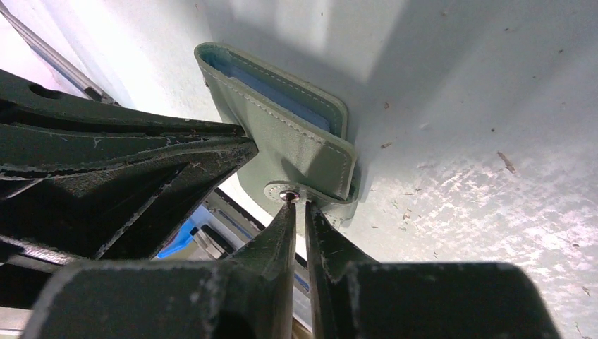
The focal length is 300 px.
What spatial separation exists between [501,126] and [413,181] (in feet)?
0.133

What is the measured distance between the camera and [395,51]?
80 mm

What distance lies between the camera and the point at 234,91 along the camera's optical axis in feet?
0.390

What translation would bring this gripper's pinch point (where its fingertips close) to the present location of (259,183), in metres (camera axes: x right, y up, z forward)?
(-0.024, 0.010, 0.025)

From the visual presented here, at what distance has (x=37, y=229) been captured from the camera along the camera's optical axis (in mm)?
94

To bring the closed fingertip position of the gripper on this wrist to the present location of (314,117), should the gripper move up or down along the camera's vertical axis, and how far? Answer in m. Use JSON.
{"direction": "up", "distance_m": 0.037}

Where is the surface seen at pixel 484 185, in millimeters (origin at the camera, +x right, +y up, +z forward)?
(56, -4, 92)

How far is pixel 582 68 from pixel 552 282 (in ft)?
0.259

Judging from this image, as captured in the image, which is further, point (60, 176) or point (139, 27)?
point (139, 27)

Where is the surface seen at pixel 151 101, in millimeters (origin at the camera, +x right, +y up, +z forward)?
(-131, 61, 264)

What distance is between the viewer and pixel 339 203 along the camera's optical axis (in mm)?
128

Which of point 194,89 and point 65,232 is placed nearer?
point 65,232

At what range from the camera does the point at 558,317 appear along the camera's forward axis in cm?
11.2

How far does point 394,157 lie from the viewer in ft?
0.358

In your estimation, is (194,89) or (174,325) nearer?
(174,325)

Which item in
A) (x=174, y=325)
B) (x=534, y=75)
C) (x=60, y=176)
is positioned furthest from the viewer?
(x=60, y=176)

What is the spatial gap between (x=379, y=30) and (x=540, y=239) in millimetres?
79

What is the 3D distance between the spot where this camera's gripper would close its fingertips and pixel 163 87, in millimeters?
146

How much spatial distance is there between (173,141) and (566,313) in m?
0.158

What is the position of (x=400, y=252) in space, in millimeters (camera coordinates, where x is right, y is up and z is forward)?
(52, -42, 158)

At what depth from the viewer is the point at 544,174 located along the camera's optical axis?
0.251 ft

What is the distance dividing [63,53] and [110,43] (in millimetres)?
213

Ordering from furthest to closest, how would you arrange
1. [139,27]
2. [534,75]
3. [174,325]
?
[139,27], [534,75], [174,325]

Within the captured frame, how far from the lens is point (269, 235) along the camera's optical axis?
98 millimetres

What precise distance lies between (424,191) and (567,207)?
1.62 inches

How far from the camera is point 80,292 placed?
3.2 cm

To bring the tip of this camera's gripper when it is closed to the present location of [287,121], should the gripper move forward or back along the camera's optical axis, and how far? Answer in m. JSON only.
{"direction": "back", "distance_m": 0.041}
